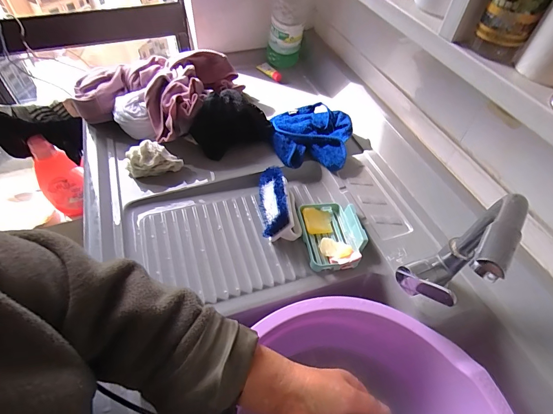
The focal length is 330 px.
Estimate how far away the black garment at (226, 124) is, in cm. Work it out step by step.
Edges: (190, 135), (261, 110)
Physical size across the line of sight: about 16.6 cm
Size in pixels = sqrt((261 - 190)^2 + (135 - 110)^2) = 75 px
Distance from the camera = focal length * physical size / size in pixels = 330 * 16.6 / 75 = 73.0 cm
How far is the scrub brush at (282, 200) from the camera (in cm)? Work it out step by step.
Edges: (272, 167), (284, 239)
Physical size across the line of sight: about 14.0 cm
Size in pixels = sqrt((284 - 272)^2 + (239 - 167)^2) = 73 px
Distance from the camera = focal length * physical size / size in pixels = 330 * 14.0 / 73 = 63.3 cm
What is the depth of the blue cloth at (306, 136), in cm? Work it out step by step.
Edges: (272, 136), (351, 135)
Physical size across the line of sight: about 17.8 cm
Size in pixels = sqrt((351 - 272)^2 + (136 - 135)^2) = 79 px
Distance from the camera = focal length * physical size / size in pixels = 330 * 17.8 / 79 = 74.4 cm
